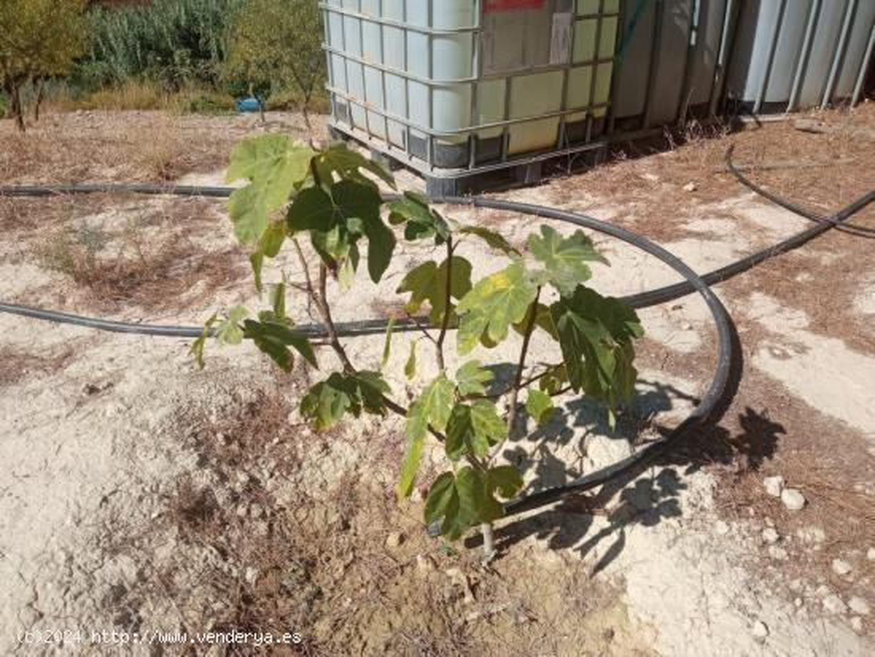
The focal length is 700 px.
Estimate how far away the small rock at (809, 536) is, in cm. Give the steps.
Edges: (796, 534), (825, 536)
Real span ≈ 11.0 cm
Span in the image = √((825 − 796)² + (536 − 534)²) = 29 px
Depth = focal length × real span ÷ span in the image = 700 × 11.0 ÷ 29 = 265.5 cm
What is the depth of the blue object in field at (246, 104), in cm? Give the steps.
Edges: (234, 104), (261, 103)
Real span ≈ 35.3 cm
Span in the image = √((261 − 234)² + (104 − 103)²) = 27 px
Depth = focal length × real span ÷ span in the image = 700 × 35.3 ÷ 27 = 915.2 cm
